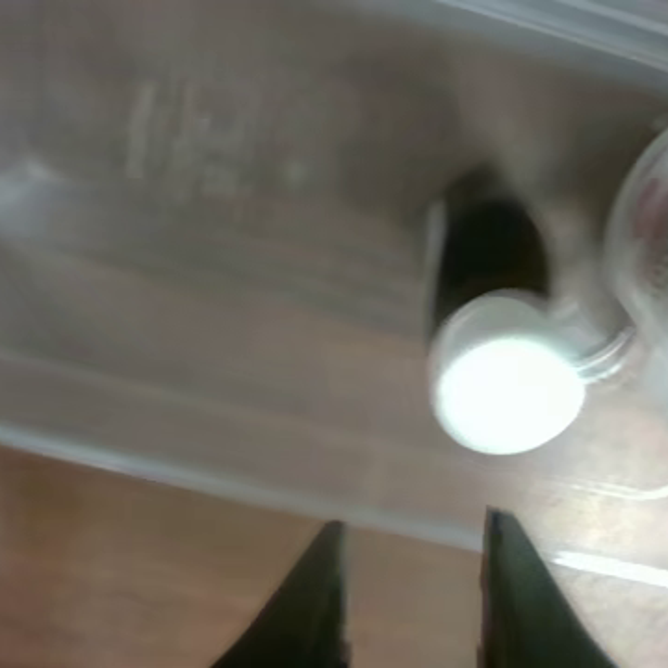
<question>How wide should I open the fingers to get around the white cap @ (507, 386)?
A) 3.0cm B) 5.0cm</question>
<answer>A) 3.0cm</answer>
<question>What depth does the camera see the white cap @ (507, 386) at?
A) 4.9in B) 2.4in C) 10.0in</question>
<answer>A) 4.9in</answer>
